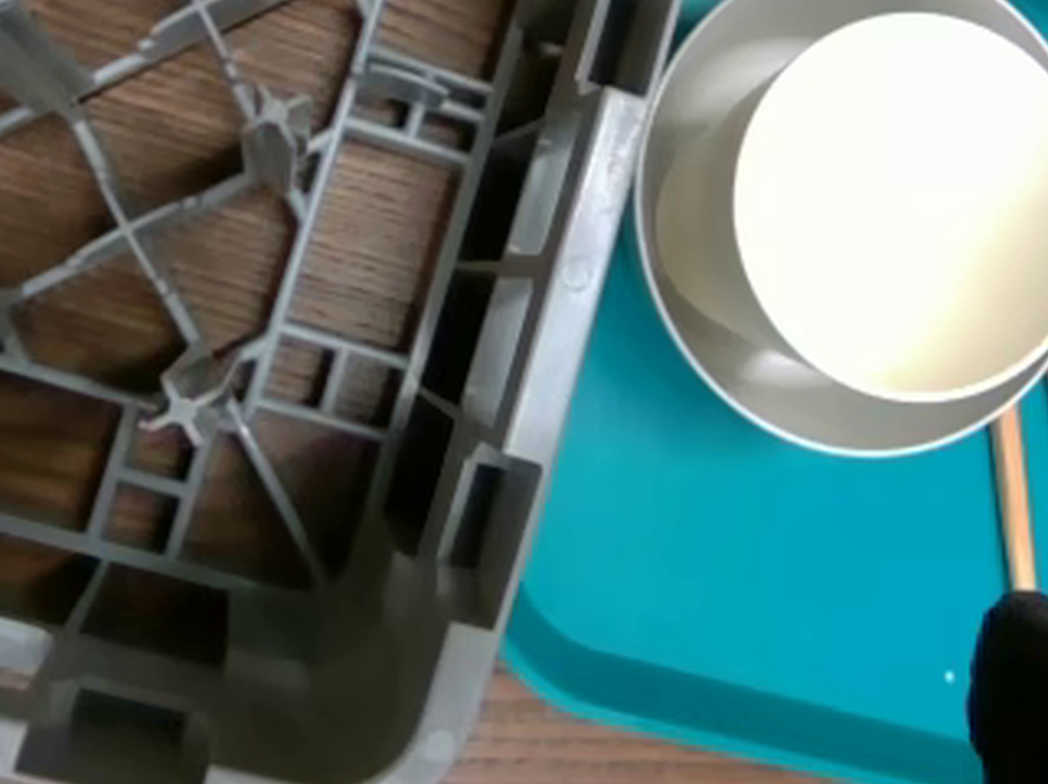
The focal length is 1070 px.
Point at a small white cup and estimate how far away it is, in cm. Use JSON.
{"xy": [883, 200], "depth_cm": 20.9}
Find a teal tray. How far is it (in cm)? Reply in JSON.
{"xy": [762, 592], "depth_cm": 29.2}
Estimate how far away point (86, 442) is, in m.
0.260
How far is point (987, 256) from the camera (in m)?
0.211
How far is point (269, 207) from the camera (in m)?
0.269
